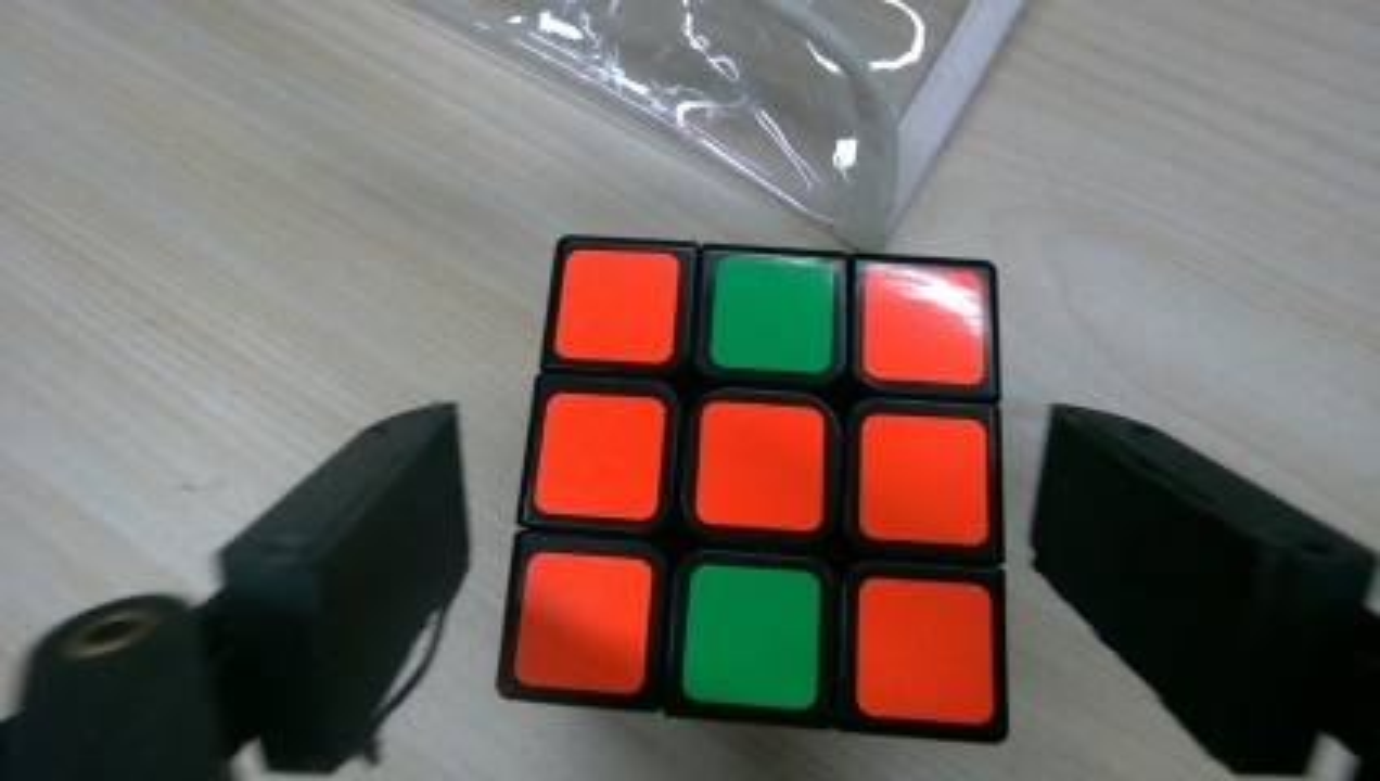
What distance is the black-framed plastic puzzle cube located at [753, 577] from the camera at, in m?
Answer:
0.080m
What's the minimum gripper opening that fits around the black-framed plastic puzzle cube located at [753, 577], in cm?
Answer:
5.5cm
